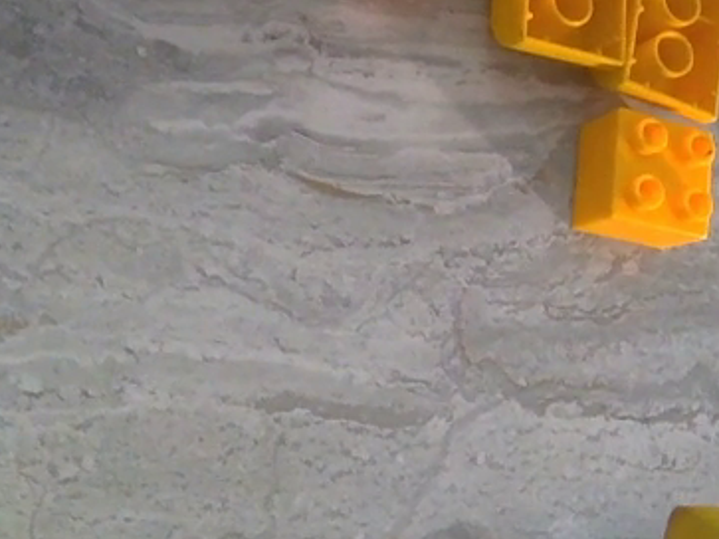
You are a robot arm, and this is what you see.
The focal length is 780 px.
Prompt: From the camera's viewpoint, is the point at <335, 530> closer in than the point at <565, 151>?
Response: yes

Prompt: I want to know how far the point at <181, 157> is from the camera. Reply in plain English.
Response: In this image, the depth of the point at <181, 157> is roughly 7.6 inches.

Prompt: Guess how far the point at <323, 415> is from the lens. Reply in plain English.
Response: The point at <323, 415> lies at roughly 7.7 inches from the camera.

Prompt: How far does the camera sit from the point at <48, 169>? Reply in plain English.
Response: The picture puts the point at <48, 169> at a depth of 7.1 inches.

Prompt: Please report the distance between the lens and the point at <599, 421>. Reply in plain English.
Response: The depth of the point at <599, 421> is 8.8 inches.

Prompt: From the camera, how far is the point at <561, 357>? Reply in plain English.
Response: Seen from the camera, the point at <561, 357> lies at a depth of 8.7 inches.

